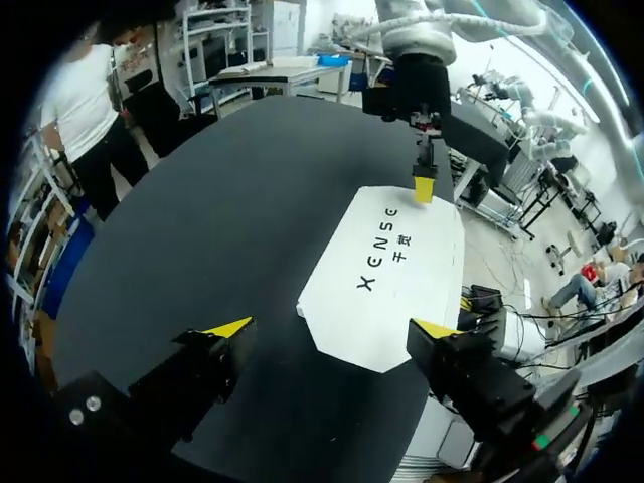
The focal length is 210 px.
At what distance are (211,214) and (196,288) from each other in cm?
13.1

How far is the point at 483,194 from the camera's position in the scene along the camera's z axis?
127.9cm

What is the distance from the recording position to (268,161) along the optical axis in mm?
395

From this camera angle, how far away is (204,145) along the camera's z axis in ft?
1.420

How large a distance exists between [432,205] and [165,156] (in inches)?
66.87

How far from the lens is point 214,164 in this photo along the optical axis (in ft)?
1.265

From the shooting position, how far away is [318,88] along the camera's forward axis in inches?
113.78

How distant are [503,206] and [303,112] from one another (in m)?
1.606

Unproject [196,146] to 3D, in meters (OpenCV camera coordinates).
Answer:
(-0.357, -0.272, 0.430)

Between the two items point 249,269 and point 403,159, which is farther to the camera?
point 403,159

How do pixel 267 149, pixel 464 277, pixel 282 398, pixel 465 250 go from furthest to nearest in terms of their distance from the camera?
1. pixel 465 250
2. pixel 464 277
3. pixel 267 149
4. pixel 282 398

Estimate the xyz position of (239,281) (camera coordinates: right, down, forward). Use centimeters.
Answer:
(-11.8, 4.2, 25.5)

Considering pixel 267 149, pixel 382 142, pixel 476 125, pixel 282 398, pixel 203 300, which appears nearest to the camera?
pixel 282 398

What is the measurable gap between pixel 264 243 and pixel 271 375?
0.177 m

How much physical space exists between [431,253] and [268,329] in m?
0.217

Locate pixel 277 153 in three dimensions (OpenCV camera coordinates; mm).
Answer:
(-117, -206, 413)

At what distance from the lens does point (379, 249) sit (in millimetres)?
251

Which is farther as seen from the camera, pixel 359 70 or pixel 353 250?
pixel 359 70

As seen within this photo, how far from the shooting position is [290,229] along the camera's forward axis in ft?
1.004

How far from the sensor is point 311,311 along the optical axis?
21.0cm

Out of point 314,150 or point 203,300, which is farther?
point 314,150

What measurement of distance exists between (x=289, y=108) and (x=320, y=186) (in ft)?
1.403

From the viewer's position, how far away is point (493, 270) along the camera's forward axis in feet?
3.986
